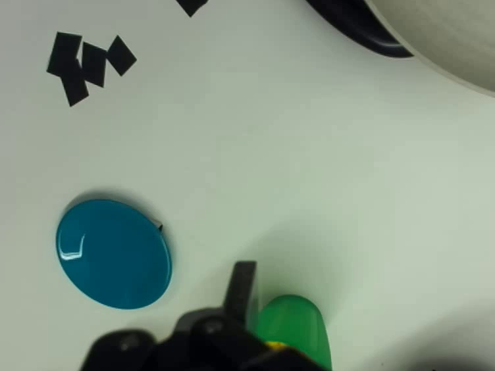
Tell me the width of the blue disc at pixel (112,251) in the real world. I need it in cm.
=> 10 cm
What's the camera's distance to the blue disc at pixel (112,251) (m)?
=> 0.38 m
